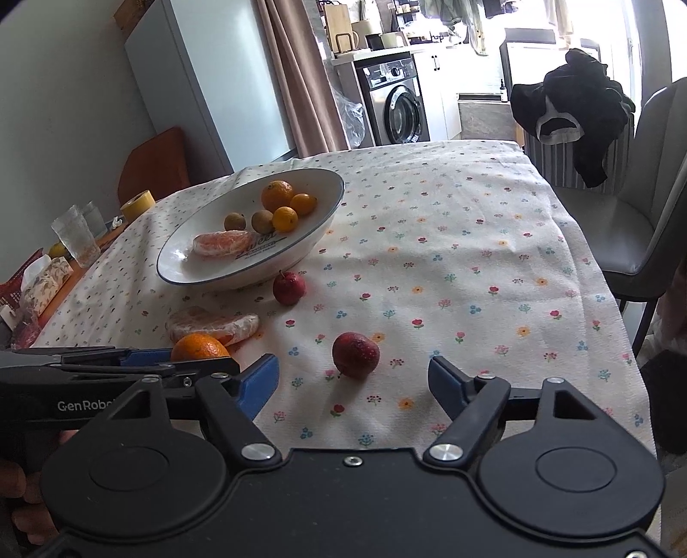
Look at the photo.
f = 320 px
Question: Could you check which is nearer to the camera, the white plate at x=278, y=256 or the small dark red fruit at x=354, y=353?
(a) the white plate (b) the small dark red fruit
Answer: b

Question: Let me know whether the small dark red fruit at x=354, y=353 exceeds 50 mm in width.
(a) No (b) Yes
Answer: a

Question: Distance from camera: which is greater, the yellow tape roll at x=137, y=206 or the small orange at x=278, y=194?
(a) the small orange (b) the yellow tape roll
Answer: b

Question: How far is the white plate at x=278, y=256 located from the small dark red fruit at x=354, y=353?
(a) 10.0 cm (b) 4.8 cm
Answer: a

